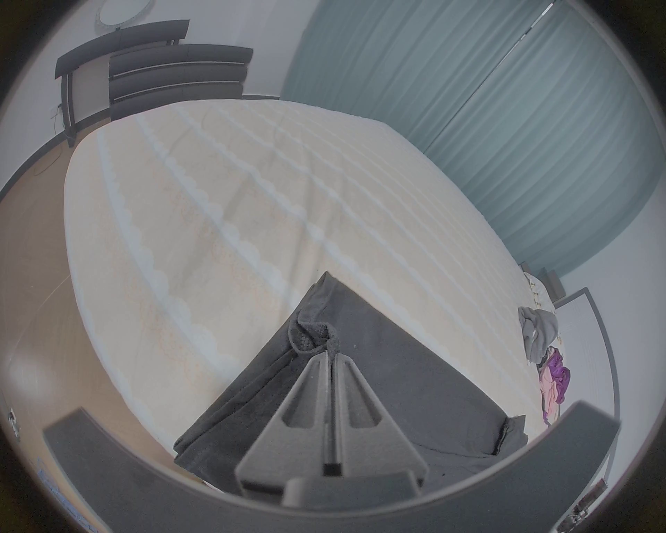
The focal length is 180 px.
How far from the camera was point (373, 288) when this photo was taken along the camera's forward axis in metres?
0.199

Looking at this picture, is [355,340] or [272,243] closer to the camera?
[355,340]

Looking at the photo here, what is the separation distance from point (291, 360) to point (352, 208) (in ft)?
0.705

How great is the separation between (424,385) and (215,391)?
187mm

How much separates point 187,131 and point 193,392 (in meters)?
0.344

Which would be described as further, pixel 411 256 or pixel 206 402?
pixel 411 256

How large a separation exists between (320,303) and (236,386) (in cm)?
9.1

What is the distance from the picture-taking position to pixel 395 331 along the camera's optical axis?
0.558 feet

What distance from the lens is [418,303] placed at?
223 millimetres

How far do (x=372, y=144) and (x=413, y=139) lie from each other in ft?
3.446

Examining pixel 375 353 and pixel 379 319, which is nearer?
pixel 375 353

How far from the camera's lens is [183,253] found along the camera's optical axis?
0.125m

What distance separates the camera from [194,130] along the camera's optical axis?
200 mm

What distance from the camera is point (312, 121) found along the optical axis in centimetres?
40.1

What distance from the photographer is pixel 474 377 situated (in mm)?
205

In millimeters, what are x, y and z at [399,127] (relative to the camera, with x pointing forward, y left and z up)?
(1169, -543, 1120)

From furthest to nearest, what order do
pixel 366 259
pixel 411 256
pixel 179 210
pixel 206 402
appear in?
pixel 411 256, pixel 366 259, pixel 179 210, pixel 206 402

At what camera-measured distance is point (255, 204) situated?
7.24 inches

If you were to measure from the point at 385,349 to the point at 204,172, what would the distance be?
0.914ft

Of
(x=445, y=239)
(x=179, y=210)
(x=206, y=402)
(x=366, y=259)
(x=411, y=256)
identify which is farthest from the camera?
(x=445, y=239)

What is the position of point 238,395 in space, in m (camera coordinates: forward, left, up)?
(0.091, 0.059, -0.081)

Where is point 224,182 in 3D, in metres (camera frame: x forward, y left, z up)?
(0.180, 0.125, 0.099)

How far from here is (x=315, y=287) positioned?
0.546 feet
